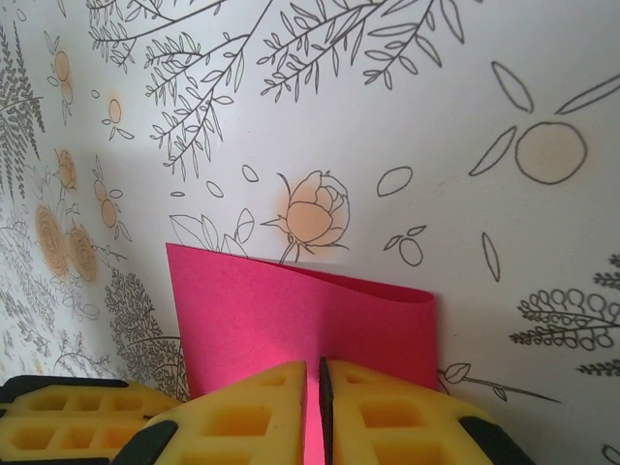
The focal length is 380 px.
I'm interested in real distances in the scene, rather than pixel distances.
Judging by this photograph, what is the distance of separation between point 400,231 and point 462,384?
0.032 m

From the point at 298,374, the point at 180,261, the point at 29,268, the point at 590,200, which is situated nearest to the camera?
the point at 590,200

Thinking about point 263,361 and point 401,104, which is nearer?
point 401,104

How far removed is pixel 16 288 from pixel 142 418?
21.8 centimetres

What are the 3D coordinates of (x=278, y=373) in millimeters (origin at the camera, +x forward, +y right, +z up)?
(81, -7, -30)

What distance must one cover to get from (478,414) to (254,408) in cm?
3.9

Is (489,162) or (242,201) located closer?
(489,162)

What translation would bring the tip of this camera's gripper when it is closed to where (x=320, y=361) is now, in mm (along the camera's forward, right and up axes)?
(-3, 1, 5)

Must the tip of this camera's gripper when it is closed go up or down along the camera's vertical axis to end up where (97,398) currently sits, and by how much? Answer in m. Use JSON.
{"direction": "down", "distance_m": 0.025}

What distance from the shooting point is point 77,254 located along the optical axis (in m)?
0.183

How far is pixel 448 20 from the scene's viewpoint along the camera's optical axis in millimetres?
60

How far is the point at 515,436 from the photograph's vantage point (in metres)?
0.068

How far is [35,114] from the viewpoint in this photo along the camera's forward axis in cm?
17.8

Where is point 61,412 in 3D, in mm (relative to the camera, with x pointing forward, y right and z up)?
(122, -82, -59)

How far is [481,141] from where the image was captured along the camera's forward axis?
0.061 metres

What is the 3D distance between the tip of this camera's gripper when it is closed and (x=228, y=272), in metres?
0.039

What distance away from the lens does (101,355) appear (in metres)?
0.193

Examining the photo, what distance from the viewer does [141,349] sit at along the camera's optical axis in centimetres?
16.0

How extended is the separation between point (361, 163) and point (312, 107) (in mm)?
17

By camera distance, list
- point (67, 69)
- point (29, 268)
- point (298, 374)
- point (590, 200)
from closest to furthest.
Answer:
point (590, 200) → point (298, 374) → point (67, 69) → point (29, 268)

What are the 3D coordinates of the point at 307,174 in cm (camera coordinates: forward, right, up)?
(8.5, -0.1, 1.3)

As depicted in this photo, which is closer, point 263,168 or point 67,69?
point 263,168

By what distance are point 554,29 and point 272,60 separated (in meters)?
0.054

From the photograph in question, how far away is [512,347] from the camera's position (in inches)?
2.56

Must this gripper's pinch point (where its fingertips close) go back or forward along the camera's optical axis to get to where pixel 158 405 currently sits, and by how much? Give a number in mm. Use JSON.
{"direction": "forward", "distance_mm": 45}

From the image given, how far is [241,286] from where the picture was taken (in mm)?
107

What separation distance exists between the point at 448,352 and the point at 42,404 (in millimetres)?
135
